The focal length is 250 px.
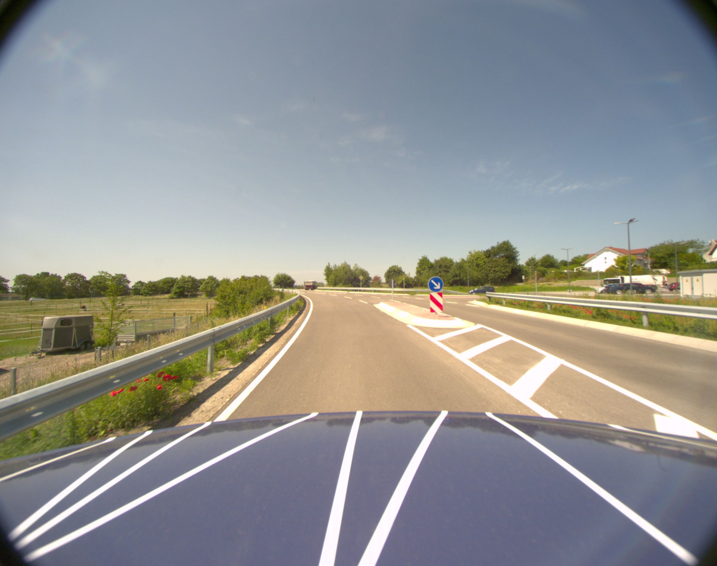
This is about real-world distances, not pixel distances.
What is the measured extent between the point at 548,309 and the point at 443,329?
706 cm

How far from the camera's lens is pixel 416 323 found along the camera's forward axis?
30.2 ft

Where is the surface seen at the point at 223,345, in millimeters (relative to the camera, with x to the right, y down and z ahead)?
(-2683, 1172, 4945)

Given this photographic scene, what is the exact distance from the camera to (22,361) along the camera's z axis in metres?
16.5

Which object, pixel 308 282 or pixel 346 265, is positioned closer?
pixel 346 265

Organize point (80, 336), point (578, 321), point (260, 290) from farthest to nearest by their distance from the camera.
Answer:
point (260, 290), point (80, 336), point (578, 321)

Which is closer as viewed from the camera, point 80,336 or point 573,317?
point 573,317

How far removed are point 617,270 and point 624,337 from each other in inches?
3607

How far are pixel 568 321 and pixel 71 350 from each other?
3261cm

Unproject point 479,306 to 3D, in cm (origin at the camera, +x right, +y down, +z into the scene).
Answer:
(816, 144, 1714)

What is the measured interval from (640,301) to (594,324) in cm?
1263

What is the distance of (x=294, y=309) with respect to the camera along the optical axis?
14407 mm

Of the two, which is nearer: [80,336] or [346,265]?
[80,336]

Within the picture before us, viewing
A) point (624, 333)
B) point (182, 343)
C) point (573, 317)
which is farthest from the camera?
point (182, 343)

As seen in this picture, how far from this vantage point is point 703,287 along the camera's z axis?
55.9 ft

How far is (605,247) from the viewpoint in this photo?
262 ft

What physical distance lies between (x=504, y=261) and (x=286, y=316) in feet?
234

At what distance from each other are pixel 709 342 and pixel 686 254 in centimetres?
10369

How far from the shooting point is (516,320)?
10938 mm

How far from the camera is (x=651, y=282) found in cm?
5583

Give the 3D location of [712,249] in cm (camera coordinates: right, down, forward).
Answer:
(10173, -1052, 7255)

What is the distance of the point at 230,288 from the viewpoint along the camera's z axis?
27.6 meters

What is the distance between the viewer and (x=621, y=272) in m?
66.2
